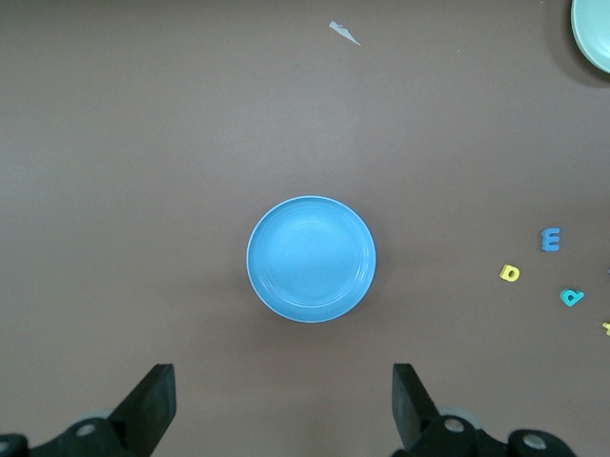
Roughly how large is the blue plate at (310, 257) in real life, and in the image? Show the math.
True size ≈ 19.5 cm
Edges: (247, 259), (375, 259)
Size in the image = 375 − 247 = 128 px
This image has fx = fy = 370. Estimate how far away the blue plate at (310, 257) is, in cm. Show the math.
Depth = focal length × true size / size in the image = 370 × 19.5 / 128 = 56.4 cm
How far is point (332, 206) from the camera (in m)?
0.563
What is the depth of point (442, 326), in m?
0.603
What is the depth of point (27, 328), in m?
0.603
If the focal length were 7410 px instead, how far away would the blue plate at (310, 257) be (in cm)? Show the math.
Depth = focal length × true size / size in the image = 7410 × 19.5 / 128 = 1128.9 cm
